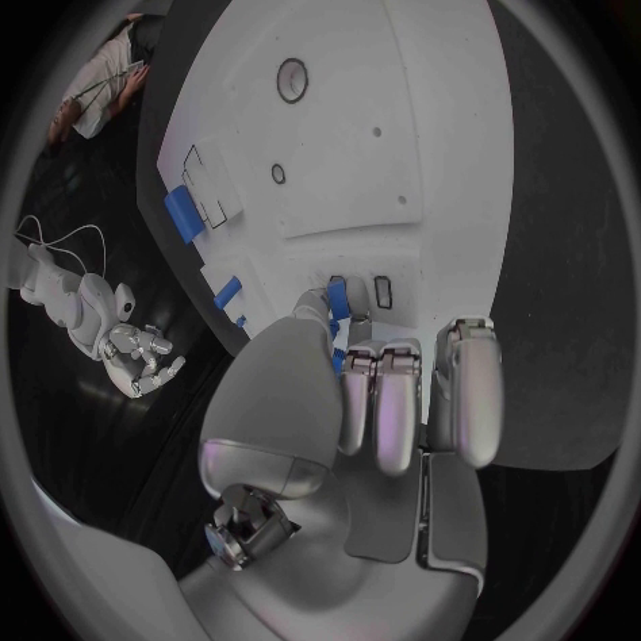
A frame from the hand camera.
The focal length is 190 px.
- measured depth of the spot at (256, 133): 10 cm.
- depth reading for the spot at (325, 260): 14 cm.
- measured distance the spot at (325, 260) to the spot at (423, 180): 8 cm.
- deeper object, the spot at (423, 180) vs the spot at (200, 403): The spot at (200, 403).
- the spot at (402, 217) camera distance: 9 cm.
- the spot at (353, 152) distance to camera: 8 cm.
